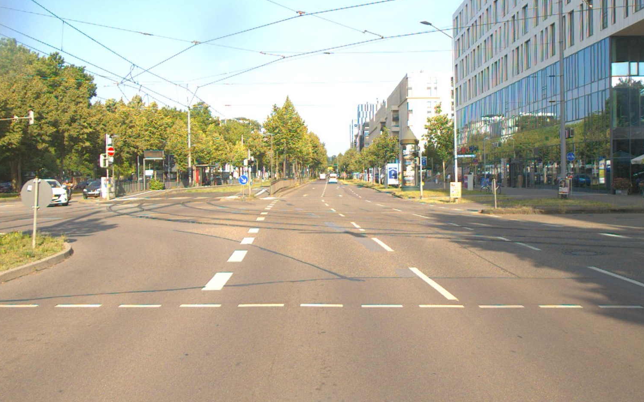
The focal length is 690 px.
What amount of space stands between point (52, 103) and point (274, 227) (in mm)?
52520

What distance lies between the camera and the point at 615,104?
48.5 m

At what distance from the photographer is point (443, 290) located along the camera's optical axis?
9067 millimetres

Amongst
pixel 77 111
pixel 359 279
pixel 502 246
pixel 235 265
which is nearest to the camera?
pixel 359 279

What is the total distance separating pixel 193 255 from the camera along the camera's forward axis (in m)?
13.0

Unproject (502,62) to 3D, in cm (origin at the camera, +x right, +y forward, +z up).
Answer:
(2071, 7855, 1515)

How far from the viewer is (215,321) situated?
23.3 ft

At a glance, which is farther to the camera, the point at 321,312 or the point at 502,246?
the point at 502,246

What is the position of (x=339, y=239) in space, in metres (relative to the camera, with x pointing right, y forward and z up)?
(0.40, 15.63, -0.83)

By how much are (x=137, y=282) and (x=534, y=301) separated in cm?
534

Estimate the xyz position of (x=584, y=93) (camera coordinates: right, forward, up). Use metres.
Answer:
(20.43, 52.99, 7.94)

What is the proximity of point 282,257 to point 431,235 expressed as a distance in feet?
18.2

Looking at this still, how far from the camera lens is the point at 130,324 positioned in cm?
711

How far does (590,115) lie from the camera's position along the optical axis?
171 feet

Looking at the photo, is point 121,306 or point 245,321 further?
point 121,306

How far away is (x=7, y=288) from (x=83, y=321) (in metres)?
2.62

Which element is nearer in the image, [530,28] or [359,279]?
[359,279]

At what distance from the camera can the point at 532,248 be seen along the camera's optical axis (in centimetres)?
1371

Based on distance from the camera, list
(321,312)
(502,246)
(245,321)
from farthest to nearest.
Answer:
(502,246), (321,312), (245,321)

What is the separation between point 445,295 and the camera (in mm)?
8719

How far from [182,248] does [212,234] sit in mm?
3213

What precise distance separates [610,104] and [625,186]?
574 cm

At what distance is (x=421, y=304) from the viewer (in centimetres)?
808
